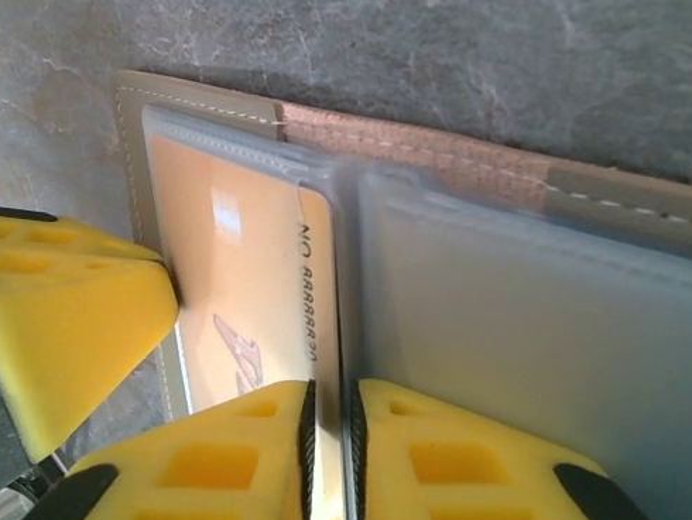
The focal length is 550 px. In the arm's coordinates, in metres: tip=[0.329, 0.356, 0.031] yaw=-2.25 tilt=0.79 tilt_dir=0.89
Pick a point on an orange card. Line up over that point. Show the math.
Orange card: at (235, 286)
Spot straight below the gripper: (340, 399)
Error right in the image ~ -0.030 m
Error up in the image ~ 0.008 m
Image right, in the arm's axes = (cos(yaw), sin(yaw)) = (cos(-2.25), sin(-2.25)) = (-0.628, -0.778)
Image up, in the arm's axes = (-sin(yaw), cos(yaw)) = (0.778, -0.628)
Move = error right * image right + error up * image up = -0.030 * (-0.628, -0.778) + 0.008 * (0.778, -0.628) = (0.025, 0.018) m
Target = tip + move = (0.329, 0.356) + (0.025, 0.018) = (0.354, 0.374) m
Length of the move = sqrt(0.025**2 + 0.018**2) = 0.031 m
Lined up to begin with (within 0.02 m)? 0.031 >= 0.02, so no
